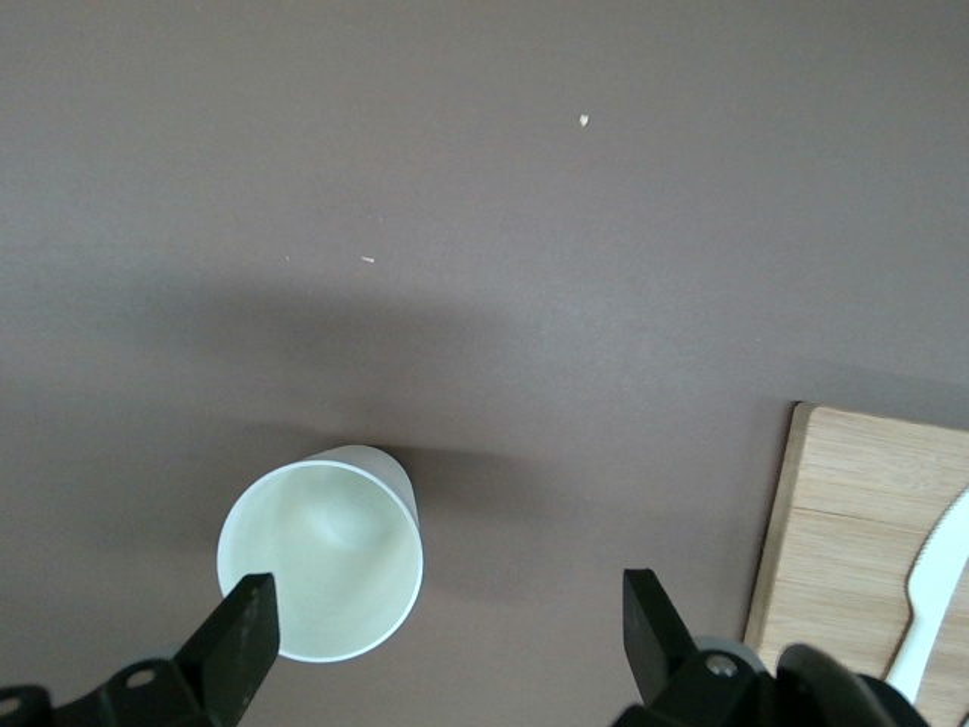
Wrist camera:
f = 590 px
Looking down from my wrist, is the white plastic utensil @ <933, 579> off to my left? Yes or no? No.
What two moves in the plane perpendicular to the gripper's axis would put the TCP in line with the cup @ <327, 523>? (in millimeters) left 68; down 33
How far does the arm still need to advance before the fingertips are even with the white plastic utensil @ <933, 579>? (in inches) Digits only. 4.7
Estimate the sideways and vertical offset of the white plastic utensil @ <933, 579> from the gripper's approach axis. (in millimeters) right 235; down 62
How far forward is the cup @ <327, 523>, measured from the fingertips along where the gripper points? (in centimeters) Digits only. 12.4
